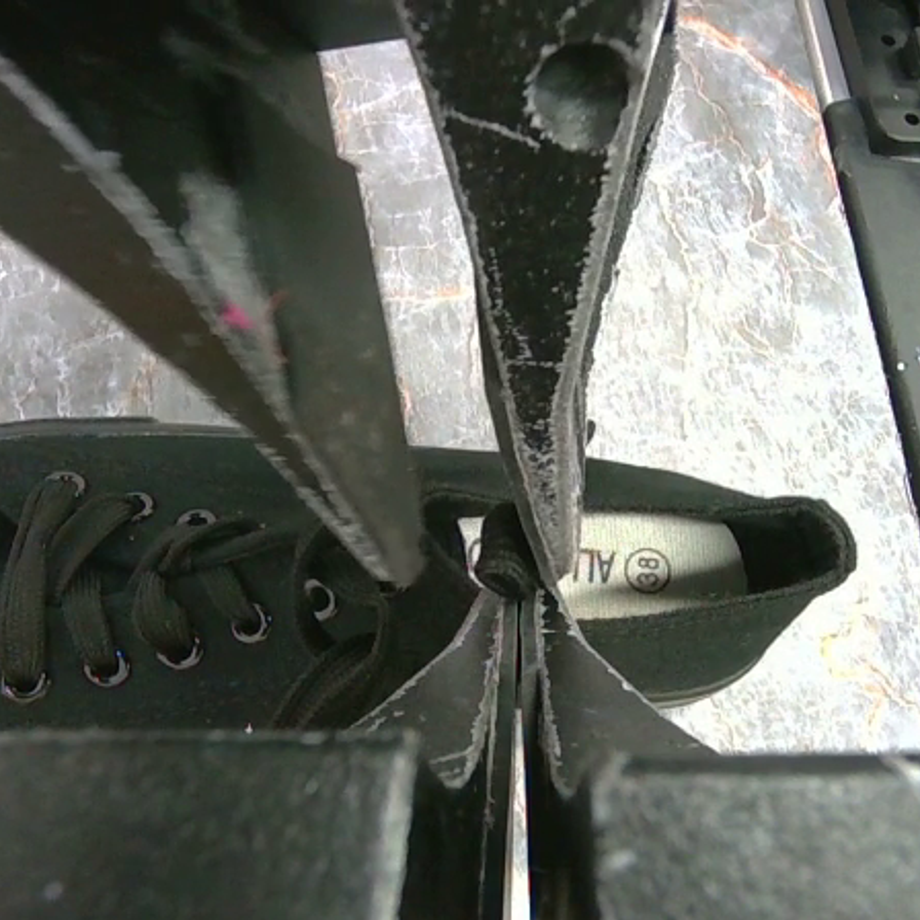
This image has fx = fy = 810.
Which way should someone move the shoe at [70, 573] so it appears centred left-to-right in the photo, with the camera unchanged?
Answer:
right
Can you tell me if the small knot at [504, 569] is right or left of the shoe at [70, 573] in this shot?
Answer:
right
